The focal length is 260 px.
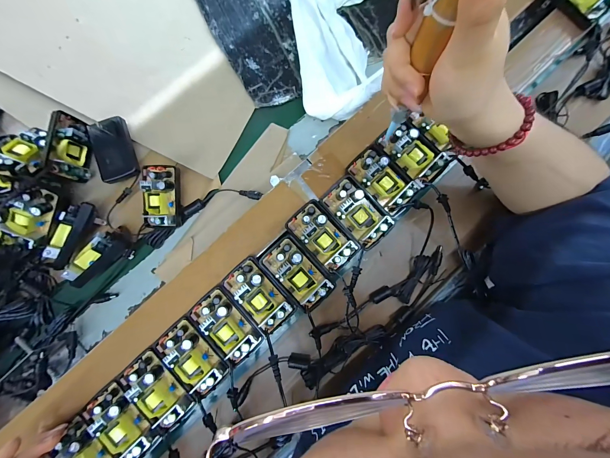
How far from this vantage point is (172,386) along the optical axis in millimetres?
282

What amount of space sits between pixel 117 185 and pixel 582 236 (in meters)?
0.534

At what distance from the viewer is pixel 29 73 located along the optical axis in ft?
1.161

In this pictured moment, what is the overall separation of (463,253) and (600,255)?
5.12 inches

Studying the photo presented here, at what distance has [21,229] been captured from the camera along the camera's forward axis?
0.311m

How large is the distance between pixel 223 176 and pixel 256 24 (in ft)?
0.754

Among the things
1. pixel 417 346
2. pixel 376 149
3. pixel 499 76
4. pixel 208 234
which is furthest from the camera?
pixel 208 234

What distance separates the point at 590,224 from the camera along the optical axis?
9.29 inches

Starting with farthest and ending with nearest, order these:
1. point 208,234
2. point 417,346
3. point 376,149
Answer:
point 208,234 → point 376,149 → point 417,346

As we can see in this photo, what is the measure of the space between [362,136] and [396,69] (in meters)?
0.135

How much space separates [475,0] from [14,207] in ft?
1.474

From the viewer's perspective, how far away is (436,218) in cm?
37.5

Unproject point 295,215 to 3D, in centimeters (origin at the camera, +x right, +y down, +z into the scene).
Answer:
(-1.1, -1.6, 30.8)

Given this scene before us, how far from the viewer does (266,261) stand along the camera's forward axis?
0.962ft

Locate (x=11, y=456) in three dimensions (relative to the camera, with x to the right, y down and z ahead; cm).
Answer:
(-26.5, 20.5, 23.7)

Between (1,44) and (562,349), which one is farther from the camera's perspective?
(1,44)

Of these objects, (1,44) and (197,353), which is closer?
(197,353)

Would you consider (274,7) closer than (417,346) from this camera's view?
No

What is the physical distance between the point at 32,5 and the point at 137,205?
0.977 ft

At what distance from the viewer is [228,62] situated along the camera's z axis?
15.02 inches

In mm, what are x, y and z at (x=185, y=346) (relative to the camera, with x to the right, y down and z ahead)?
(-125, 122, 274)

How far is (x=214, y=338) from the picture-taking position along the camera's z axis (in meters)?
0.280

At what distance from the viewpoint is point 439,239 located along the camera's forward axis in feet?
1.217
